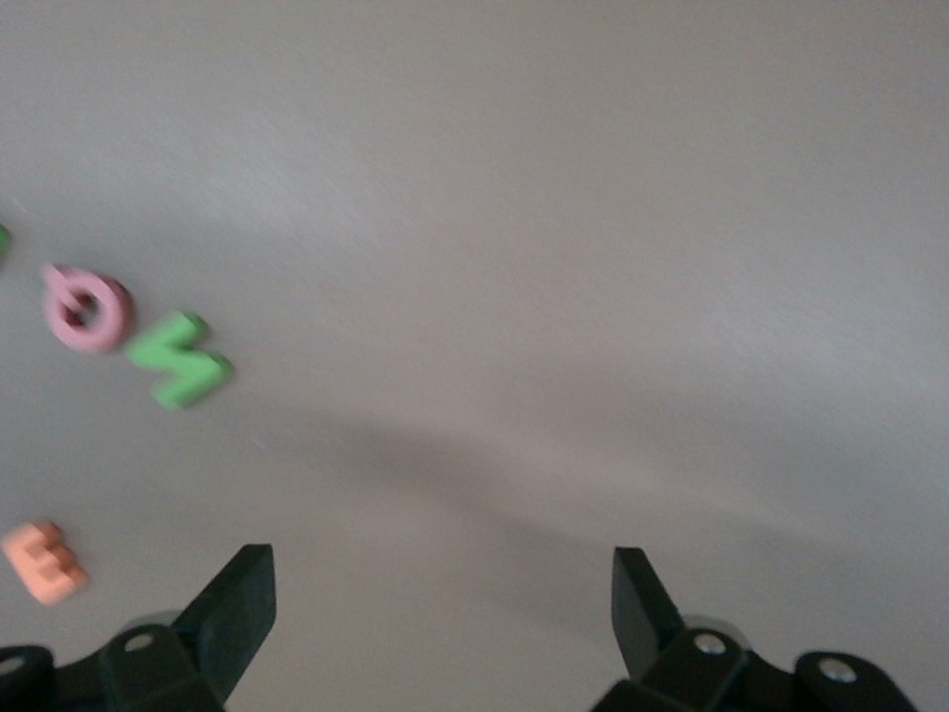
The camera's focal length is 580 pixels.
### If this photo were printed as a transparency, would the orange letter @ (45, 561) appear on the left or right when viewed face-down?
Right.

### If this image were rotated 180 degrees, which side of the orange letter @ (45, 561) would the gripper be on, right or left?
Left.

